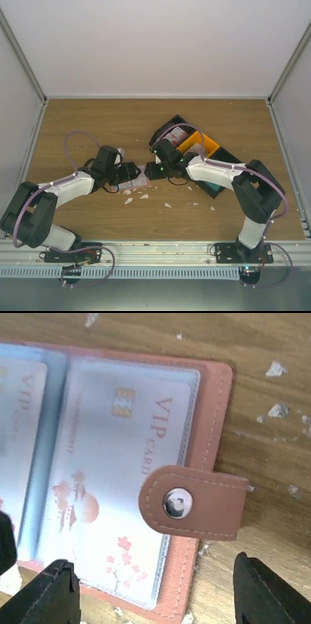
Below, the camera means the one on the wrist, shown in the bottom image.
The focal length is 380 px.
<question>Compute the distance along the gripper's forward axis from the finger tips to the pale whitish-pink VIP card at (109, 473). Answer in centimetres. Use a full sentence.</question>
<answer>Looking down the gripper's axis, the fingertips are behind the pale whitish-pink VIP card at (109, 473) by 6.2 centimetres.</answer>
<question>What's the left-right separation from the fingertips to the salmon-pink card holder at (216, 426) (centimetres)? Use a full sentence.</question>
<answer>To be in line with the salmon-pink card holder at (216, 426), the fingertips should slide 2.3 centimetres right.</answer>
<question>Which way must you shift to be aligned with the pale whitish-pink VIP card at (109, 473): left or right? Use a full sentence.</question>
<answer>In this image, the pale whitish-pink VIP card at (109, 473) sits on the gripper's left.</answer>
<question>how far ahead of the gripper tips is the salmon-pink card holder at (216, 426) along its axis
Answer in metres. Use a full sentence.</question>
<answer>Measured along the approach axis, the fingertips are short of the salmon-pink card holder at (216, 426) by 0.061 metres.</answer>
